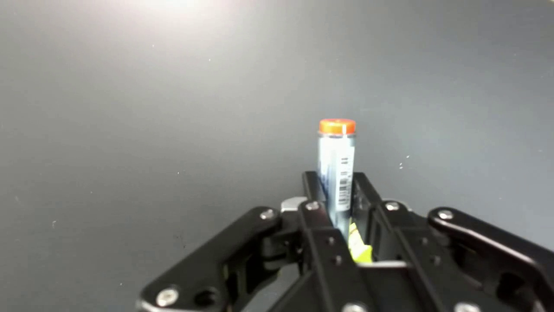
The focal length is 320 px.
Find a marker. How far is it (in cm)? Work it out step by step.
Location: (337, 129)
Opposite edges: (320, 178), (352, 180)
Apparent size = √((352 − 320)² + (180 − 178)²) = 32 px
Real size ≈ 1.6 cm
Depth = focal length × real size ÷ apparent size = 320 × 1.6 ÷ 32 = 16.0 cm
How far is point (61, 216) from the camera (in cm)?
38.7
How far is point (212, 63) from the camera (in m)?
0.359
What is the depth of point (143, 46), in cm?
37.1
